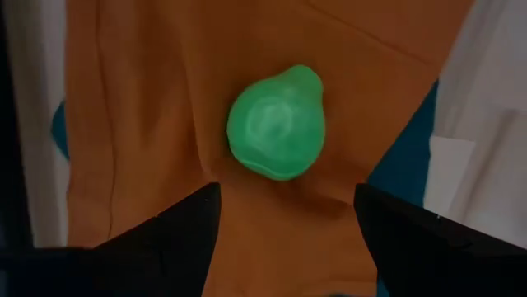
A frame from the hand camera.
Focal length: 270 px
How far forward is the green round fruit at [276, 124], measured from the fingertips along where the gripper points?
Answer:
2.1 centimeters
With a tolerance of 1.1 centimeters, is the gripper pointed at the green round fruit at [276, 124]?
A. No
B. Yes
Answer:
A. No
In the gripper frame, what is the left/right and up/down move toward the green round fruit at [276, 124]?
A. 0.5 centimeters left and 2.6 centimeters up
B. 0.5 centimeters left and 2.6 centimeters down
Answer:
A. 0.5 centimeters left and 2.6 centimeters up
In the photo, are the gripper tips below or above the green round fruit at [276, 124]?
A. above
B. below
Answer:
B. below
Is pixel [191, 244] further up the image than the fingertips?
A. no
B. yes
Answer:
A. no
